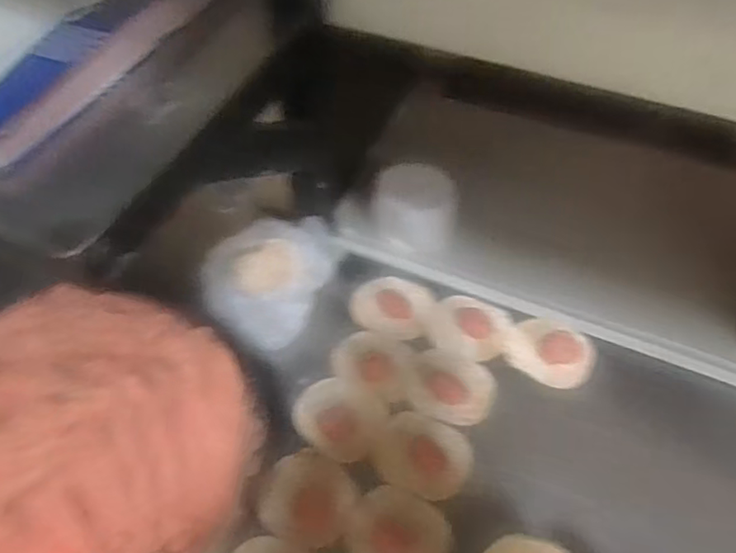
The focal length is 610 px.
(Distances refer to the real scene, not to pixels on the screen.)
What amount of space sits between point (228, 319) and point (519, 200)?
567 mm

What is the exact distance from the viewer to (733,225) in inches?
34.85

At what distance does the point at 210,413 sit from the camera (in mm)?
456

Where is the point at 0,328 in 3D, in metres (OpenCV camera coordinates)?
(-0.278, 0.040, 0.459)

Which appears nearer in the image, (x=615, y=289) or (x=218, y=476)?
(x=218, y=476)

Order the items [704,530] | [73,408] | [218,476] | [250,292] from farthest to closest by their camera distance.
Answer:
[250,292] → [704,530] → [218,476] → [73,408]

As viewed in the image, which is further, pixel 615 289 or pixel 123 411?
pixel 615 289

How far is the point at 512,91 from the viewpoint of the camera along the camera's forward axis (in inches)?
36.99

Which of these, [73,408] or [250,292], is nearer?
[73,408]

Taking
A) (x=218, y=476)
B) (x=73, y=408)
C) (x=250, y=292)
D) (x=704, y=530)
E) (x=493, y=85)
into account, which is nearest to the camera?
(x=73, y=408)

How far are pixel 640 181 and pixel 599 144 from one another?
0.086 meters

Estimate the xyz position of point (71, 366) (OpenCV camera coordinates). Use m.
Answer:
(-0.203, 0.062, 0.415)

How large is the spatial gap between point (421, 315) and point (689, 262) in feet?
1.695

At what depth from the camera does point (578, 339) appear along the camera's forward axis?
0.625 meters

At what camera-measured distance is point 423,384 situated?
1.987ft

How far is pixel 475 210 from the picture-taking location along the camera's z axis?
1002 mm

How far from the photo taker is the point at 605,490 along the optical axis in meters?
0.544

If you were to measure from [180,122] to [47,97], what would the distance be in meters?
0.080

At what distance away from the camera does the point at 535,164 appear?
0.971 metres

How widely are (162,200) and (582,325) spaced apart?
1.506 feet

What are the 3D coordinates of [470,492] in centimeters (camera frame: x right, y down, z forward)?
(9.3, 19.5, 55.2)

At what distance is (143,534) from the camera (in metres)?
0.416

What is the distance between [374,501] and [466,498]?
0.088m
